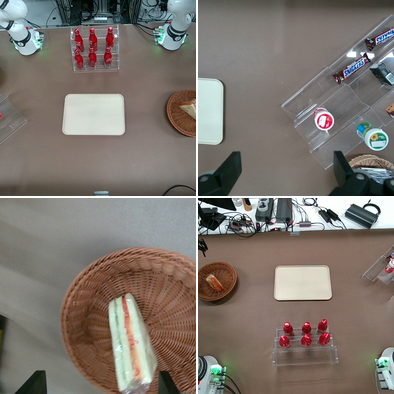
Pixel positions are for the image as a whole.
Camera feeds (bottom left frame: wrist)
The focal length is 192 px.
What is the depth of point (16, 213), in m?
0.347
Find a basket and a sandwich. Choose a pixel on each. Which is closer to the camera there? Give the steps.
Basket: pixel (195, 339), depth: about 35.2 cm
Sandwich: pixel (131, 344), depth: about 29.1 cm
Compare the depths: 29.1 < 35.2
Closer: sandwich
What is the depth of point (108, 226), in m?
0.324
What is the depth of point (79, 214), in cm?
32.6
